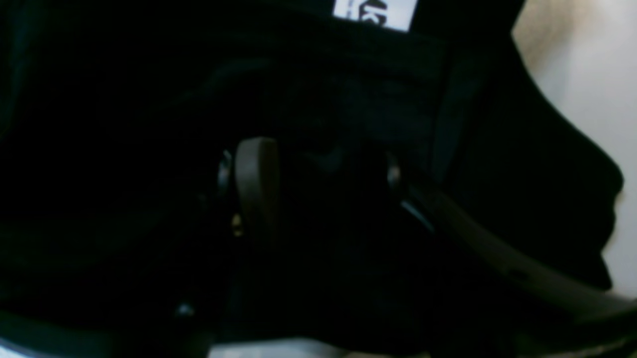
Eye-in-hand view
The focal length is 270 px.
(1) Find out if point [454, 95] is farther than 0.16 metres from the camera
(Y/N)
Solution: N
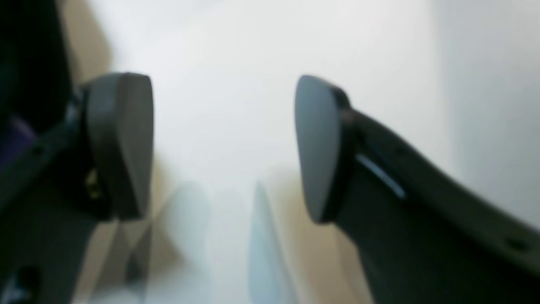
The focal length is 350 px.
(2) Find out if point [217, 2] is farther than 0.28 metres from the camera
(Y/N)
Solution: N
